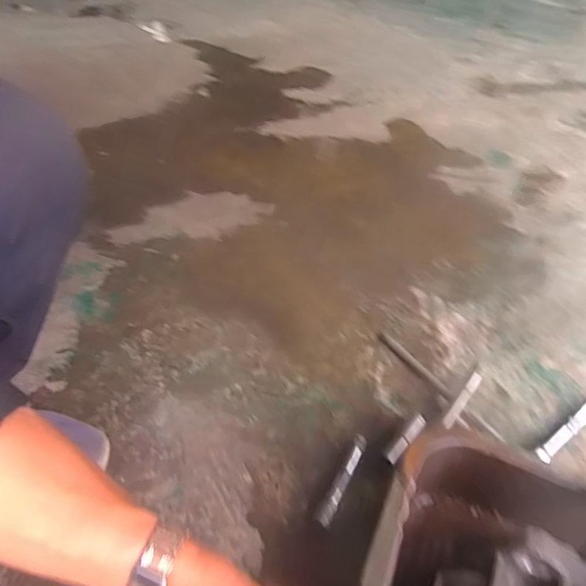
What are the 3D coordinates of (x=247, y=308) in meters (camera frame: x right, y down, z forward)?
(-0.072, 0.025, 0.783)

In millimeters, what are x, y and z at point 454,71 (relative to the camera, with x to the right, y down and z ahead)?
(569, -780, 1736)

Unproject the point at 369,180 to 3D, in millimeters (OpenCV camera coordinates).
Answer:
(173, -255, 1114)

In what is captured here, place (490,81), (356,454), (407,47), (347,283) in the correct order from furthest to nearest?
(407,47) → (490,81) → (347,283) → (356,454)

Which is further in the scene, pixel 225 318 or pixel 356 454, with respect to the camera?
pixel 225 318

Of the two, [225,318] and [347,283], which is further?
[347,283]

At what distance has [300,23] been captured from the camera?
208.5cm

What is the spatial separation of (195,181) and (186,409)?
1.899 feet

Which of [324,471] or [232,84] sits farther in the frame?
[232,84]

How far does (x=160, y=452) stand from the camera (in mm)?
584

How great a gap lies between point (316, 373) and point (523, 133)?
1043mm

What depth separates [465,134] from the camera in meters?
1.354

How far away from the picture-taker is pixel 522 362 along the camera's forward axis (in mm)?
725

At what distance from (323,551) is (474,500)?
0.584 ft

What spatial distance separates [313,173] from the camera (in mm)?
1117

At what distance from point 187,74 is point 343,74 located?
53.0 cm

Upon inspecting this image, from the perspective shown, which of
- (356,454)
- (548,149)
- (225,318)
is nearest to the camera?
(356,454)

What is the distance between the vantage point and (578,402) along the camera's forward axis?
669mm

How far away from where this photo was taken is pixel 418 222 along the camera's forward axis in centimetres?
99.5

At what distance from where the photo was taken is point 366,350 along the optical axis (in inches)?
29.03

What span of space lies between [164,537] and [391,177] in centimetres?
99.4

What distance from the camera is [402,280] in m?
0.849

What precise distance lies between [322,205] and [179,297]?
0.379 metres
